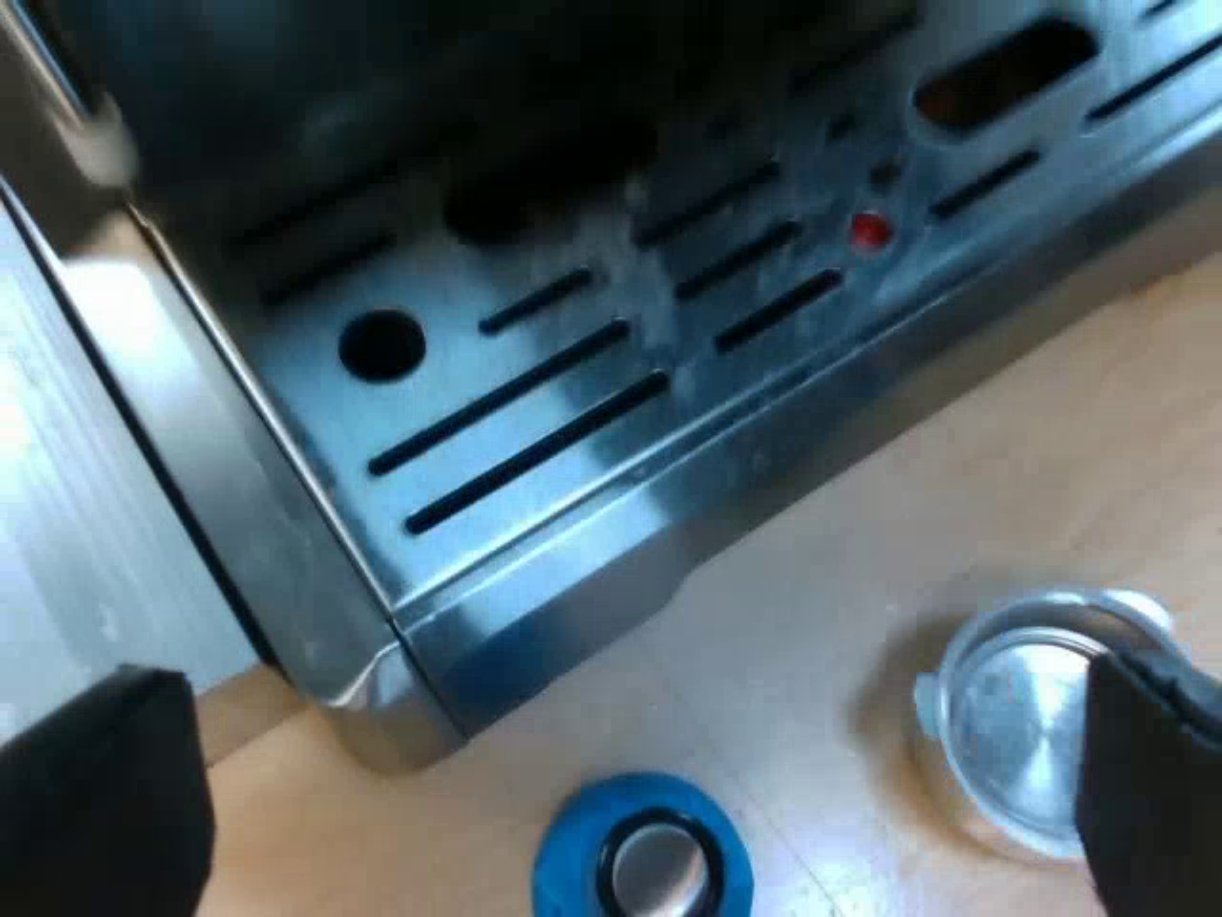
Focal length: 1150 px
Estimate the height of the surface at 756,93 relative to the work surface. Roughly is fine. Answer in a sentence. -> It's 6 cm up.
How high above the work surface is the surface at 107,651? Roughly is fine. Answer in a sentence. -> It's 5 cm up.
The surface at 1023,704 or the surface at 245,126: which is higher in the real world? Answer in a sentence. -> The surface at 245,126 is higher.
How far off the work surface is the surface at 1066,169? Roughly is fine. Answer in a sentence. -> Its height is 6 cm.
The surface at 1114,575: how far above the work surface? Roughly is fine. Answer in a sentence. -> It's 0 cm up.
